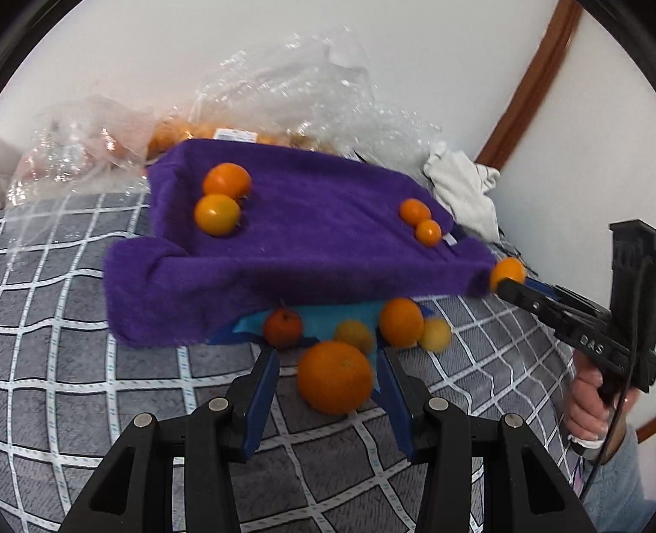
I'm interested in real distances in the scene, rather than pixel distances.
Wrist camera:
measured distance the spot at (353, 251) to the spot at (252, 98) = 0.286 m.
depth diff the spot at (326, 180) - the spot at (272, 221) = 0.102 m.
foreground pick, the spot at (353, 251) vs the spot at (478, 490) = The spot at (478, 490).
